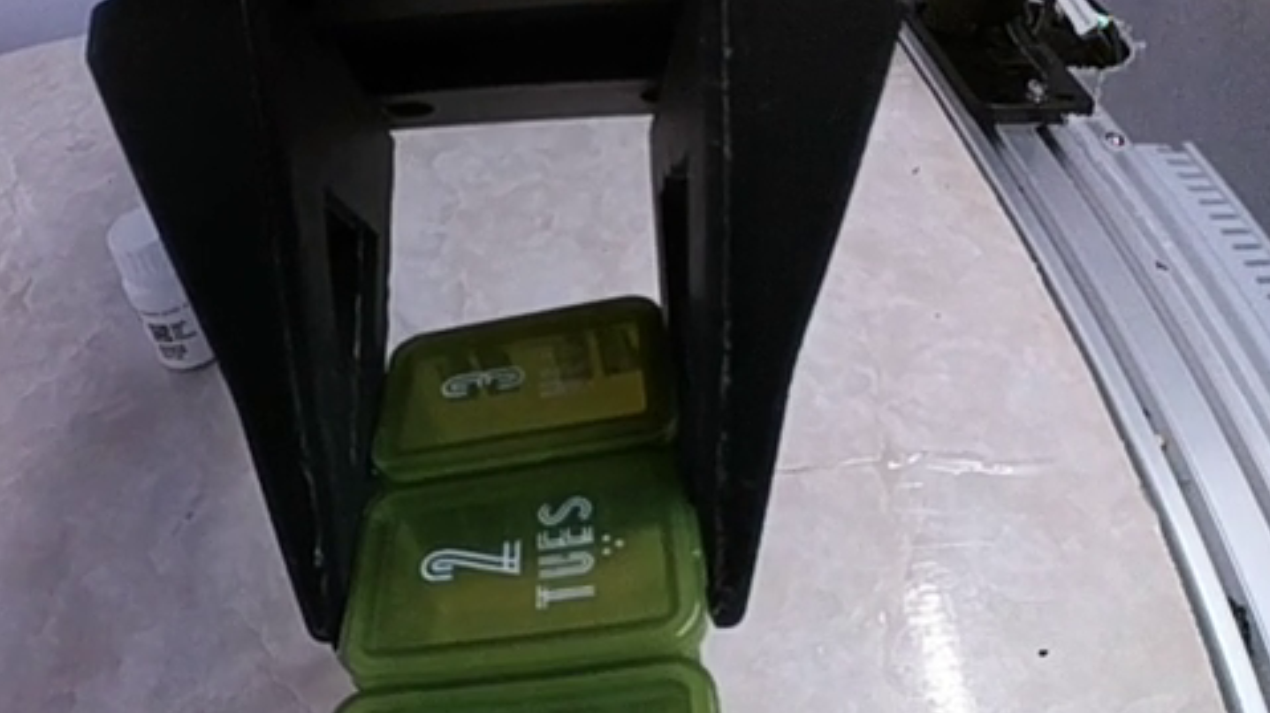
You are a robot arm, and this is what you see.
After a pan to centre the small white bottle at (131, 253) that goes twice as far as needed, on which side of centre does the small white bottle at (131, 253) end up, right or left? right
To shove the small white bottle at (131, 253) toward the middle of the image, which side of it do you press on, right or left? left
